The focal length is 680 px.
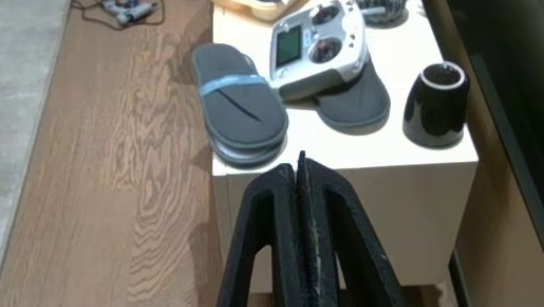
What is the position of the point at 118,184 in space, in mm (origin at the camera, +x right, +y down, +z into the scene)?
(-343, 67, 1504)

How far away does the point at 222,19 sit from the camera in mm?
1237

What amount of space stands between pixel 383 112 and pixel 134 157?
72.0cm

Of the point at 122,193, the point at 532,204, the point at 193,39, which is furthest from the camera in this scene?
the point at 193,39

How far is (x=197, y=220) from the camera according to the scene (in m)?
1.42

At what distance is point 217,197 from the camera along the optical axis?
998 millimetres

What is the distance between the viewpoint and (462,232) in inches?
49.26

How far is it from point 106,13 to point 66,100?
1.271ft

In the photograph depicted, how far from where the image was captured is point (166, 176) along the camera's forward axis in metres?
1.52

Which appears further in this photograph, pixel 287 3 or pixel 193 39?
pixel 193 39

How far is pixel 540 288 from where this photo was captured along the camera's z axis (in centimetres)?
93.4

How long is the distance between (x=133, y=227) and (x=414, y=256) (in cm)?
59.5

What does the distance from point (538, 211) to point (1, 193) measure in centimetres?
110.0

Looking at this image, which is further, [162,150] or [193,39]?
[193,39]

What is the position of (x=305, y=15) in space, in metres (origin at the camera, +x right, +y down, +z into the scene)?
(0.052, -0.224, 1.134)

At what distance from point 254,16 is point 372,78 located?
0.913 feet

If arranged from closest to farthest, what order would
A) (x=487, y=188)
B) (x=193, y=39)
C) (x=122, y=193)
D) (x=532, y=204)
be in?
1. (x=532, y=204)
2. (x=487, y=188)
3. (x=122, y=193)
4. (x=193, y=39)

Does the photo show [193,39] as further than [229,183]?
Yes

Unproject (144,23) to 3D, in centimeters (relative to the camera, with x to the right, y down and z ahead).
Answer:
(-36.6, -36.7, 195.3)

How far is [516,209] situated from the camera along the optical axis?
101.3 cm

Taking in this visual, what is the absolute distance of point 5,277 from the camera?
1322 millimetres

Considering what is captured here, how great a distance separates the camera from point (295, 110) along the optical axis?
3.484 feet

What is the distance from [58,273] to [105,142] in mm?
382
